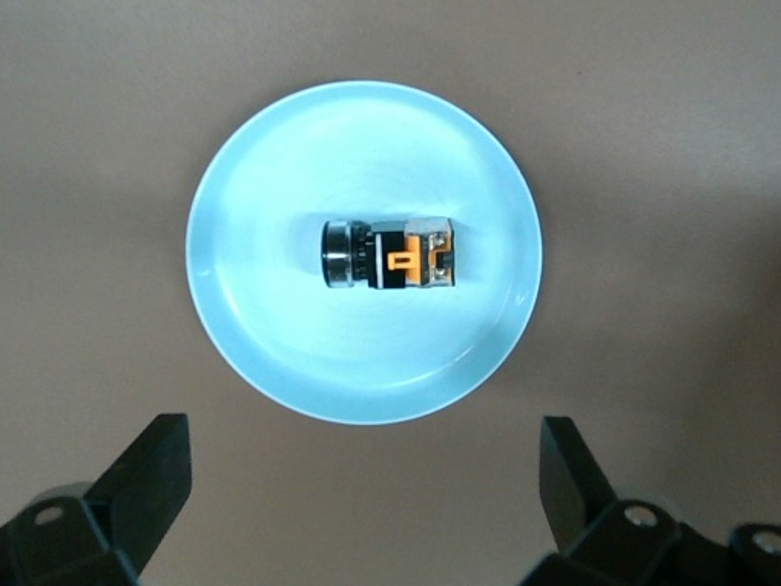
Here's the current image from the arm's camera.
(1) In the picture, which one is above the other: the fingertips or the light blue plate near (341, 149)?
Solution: the light blue plate near (341, 149)
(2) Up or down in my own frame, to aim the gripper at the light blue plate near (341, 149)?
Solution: up
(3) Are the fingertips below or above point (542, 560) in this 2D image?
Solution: above
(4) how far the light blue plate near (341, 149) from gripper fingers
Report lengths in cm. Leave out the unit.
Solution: 18.2
